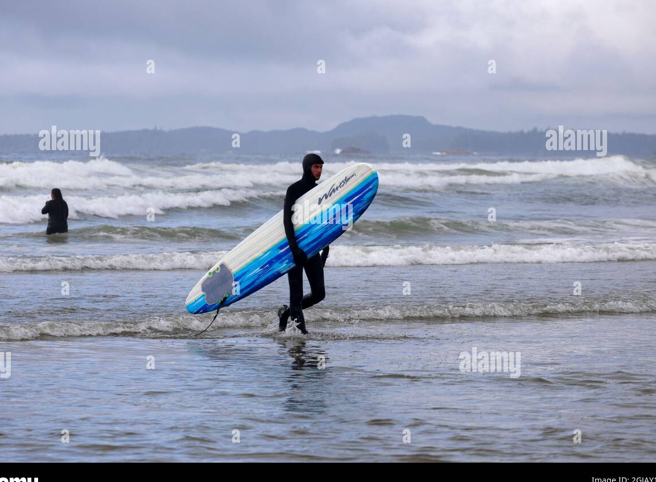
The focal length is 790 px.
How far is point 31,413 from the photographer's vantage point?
15.8 feet

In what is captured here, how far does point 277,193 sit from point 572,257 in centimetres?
1414

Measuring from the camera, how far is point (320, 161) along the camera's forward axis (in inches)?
282

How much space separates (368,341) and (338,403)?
2342mm

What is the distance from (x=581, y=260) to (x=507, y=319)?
573 centimetres

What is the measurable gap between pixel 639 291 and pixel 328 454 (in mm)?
7524

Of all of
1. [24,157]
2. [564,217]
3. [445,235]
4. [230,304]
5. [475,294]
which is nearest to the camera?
[230,304]

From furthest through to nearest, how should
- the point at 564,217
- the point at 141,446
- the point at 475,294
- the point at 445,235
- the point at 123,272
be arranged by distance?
the point at 564,217 > the point at 445,235 > the point at 123,272 > the point at 475,294 > the point at 141,446

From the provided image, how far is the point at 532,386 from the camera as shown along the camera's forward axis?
5.55 metres

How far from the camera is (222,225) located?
64.6 feet

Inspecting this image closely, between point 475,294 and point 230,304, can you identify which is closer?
point 230,304

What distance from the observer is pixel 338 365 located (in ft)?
20.8

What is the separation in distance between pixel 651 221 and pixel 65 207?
14895 mm

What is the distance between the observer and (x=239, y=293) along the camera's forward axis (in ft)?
26.3

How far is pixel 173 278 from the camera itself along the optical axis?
11304 millimetres

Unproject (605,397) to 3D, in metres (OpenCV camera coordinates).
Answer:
(1.84, 1.04, 5.28)

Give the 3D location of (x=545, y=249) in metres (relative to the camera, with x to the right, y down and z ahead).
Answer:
(3.89, 0.15, 14.22)

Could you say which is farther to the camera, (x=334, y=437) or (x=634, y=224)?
(x=634, y=224)

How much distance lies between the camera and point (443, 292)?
10.2 meters

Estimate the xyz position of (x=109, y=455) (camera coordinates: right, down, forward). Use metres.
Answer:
(-1.12, 1.10, 4.04)

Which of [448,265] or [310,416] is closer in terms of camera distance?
[310,416]

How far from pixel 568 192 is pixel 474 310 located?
975 inches

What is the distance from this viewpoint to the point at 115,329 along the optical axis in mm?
7800
